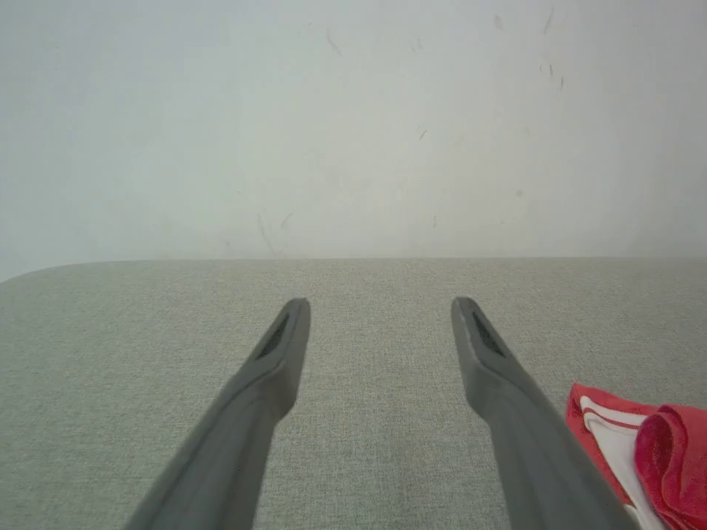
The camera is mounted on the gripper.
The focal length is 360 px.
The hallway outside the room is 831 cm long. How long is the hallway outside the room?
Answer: The hallway outside the room is 831 cm long.
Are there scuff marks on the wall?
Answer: Yes, the wall has several small dark scuffs and scratches.
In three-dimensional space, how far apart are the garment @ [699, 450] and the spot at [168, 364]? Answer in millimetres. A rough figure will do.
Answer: 314 millimeters
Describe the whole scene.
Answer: Two dark gripper fingers reach over a plain grey-green textured surface. A bunched or folded red and white cloth lies at the lower right, partly cut off by the frame. A pale, scuffed wall fills the background.
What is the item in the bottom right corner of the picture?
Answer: A red and white piece of fabric
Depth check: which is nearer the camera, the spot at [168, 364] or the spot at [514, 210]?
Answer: The spot at [168, 364]
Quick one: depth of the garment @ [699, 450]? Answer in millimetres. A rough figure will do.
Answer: 147 millimeters
